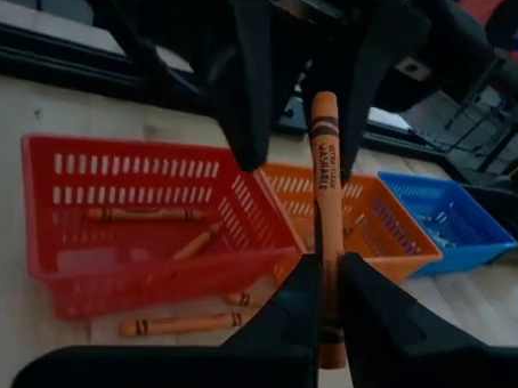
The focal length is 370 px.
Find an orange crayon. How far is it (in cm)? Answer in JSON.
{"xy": [98, 213], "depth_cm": 26.2}
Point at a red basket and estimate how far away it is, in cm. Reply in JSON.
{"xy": [142, 169], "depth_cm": 27.5}
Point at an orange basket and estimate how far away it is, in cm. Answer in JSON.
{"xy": [385, 235], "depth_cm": 37.6}
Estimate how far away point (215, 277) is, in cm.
24.1
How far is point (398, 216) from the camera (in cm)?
36.7
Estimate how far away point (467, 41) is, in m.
0.175
